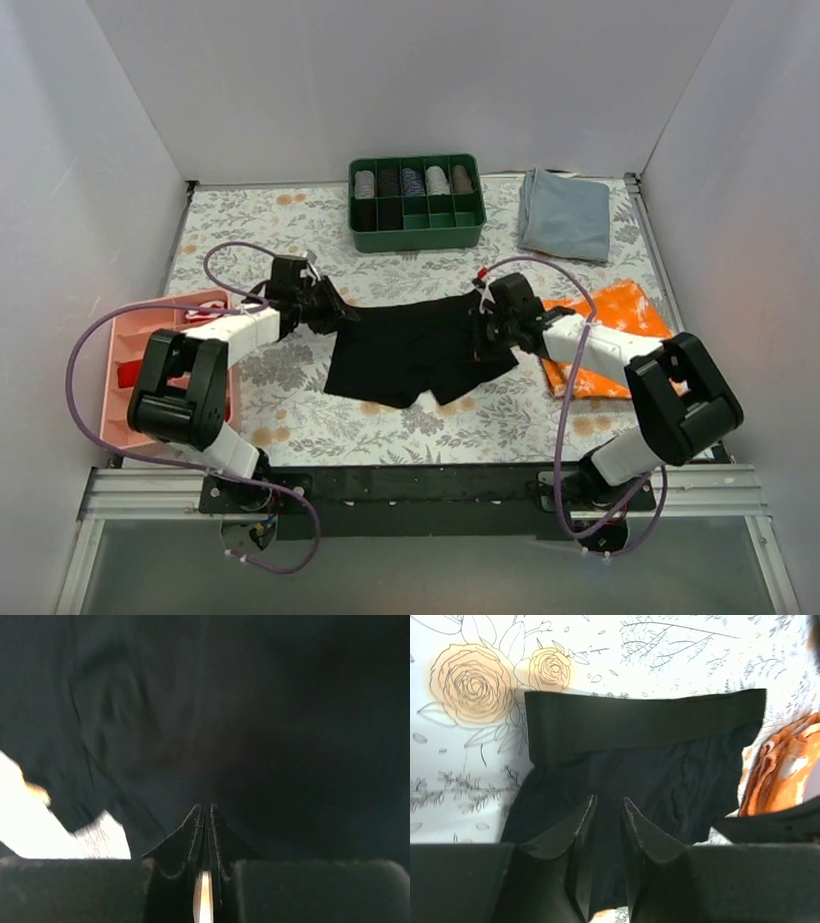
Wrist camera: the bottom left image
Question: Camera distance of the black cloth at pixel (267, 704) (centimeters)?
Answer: ~14 cm.

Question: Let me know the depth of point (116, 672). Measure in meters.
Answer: ~0.17 m.

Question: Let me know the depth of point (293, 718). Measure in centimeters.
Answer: ~13 cm.

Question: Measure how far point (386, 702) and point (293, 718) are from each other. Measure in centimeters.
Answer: ~4 cm.

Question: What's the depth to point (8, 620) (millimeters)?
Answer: ~196 mm.

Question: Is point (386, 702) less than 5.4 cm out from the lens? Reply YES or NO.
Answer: NO.

